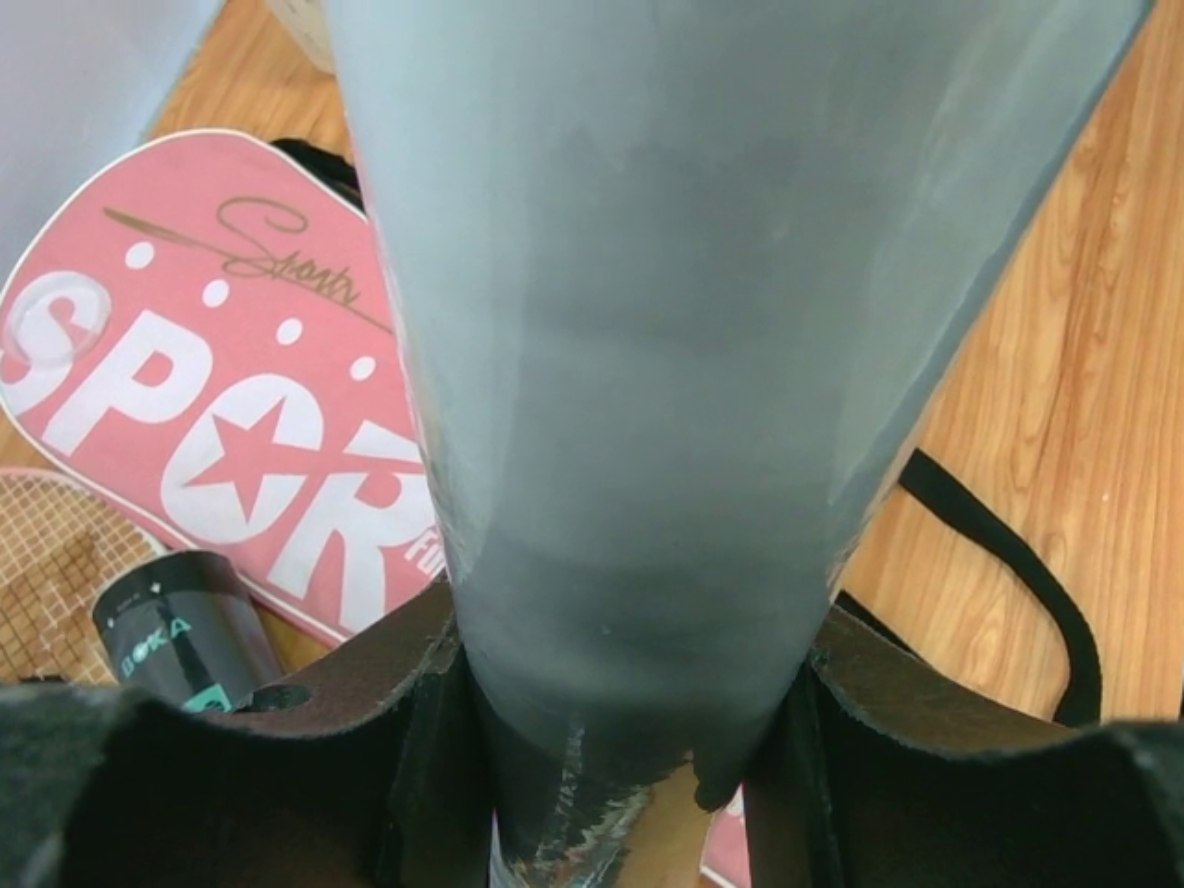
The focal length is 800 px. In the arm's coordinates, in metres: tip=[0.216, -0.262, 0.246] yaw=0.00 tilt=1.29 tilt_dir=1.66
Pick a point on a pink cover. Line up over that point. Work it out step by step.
Pink cover: at (191, 350)
Going straight down, the gripper lands at: (772, 681)
Gap right in the picture ≈ -0.344 m
Gap up in the picture ≈ 0.202 m
Picture right, in the arm's axes = (cos(yaw), sin(yaw)) = (cos(0.00), sin(0.00)) = (1.000, 0.000)
Picture up, in the arm's axes = (-sin(yaw), cos(yaw)) = (0.000, 1.000)
Move = gap right × picture right + gap up × picture up = -0.344 × (1.000, 0.000) + 0.202 × (0.000, 1.000) = (-0.344, 0.202) m
New position = tip + move = (0.216, -0.262) + (-0.344, 0.202) = (-0.128, -0.060) m
Distance to move = √((-0.344)² + 0.202²) = 0.399 m
Already lined up (within 0.02 m)? 0.399 ≥ 0.02, so no
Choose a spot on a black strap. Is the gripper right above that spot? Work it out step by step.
Black strap: at (927, 480)
Going straight down, the gripper lands at: (772, 681)
Gap right in the picture ≈ 0.076 m
Gap up in the picture ≈ 0.089 m
Picture right, in the arm's axes = (cos(yaw), sin(yaw)) = (cos(0.00), sin(0.00)) = (1.000, 0.000)
Picture up, in the arm's axes = (-sin(yaw), cos(yaw)) = (0.000, 1.000)
Move = gap right × picture right + gap up × picture up = 0.076 × (1.000, 0.000) + 0.089 × (0.000, 1.000) = (0.076, 0.089) m
New position = tip + move = (0.216, -0.262) + (0.076, 0.089) = (0.292, -0.173) m
Distance to move = √(0.076² + 0.089²) = 0.117 m
Lined up (within 0.02 m)? 0.117 ≥ 0.02, so no
